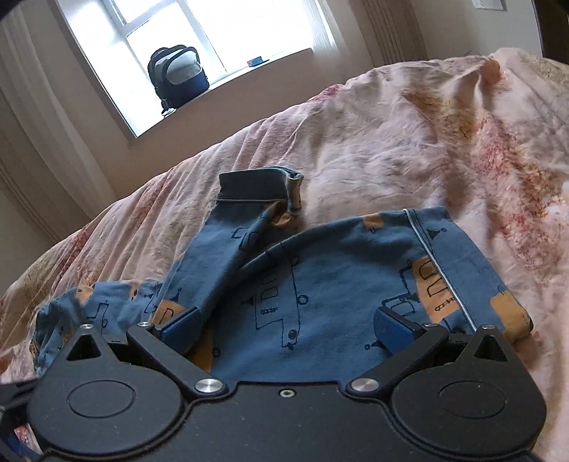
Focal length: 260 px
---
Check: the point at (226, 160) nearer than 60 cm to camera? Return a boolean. true
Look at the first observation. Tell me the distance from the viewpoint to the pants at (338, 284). 18.8 cm
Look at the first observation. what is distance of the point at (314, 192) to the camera 26.4 cm
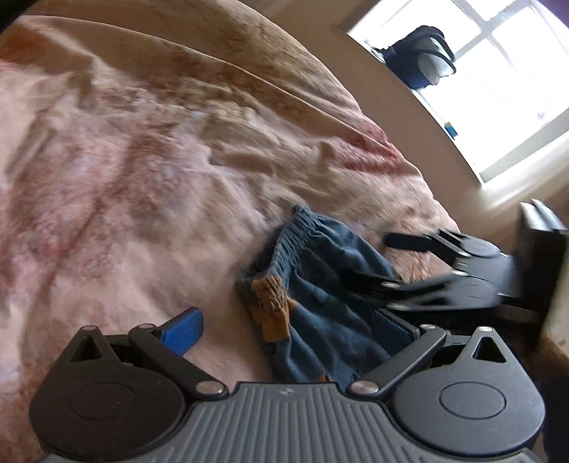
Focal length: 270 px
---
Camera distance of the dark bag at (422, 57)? 105.4 cm
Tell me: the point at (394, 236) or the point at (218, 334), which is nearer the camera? the point at (218, 334)
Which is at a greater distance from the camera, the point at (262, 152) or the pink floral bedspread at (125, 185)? the point at (262, 152)
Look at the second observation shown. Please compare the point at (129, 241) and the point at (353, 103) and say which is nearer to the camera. the point at (129, 241)
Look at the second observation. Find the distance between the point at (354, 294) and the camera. 19.9 cm
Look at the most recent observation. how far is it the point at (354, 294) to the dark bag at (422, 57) 156.0 cm
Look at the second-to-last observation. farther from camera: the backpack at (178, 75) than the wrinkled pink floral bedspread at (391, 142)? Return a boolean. true
